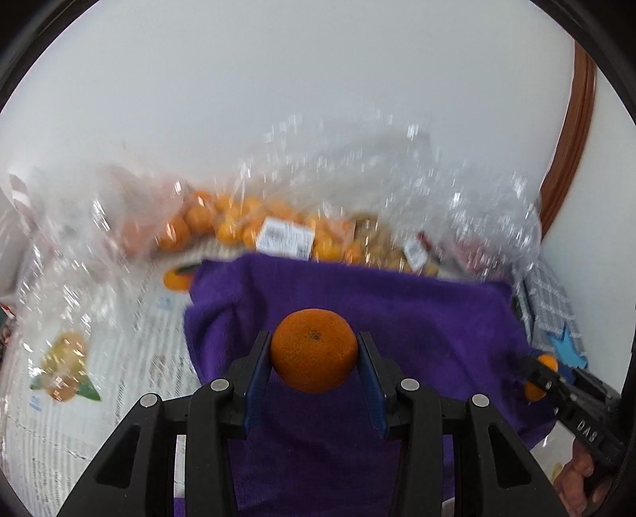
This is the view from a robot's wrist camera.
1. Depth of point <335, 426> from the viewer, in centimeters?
14.7
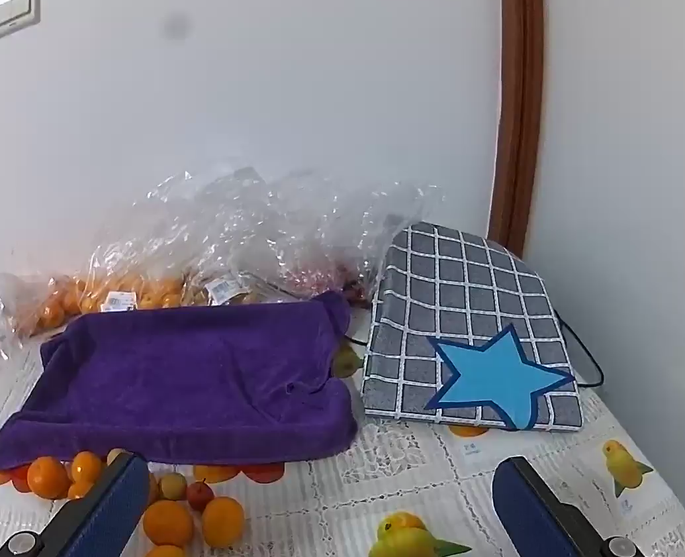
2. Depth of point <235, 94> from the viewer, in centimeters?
55.8
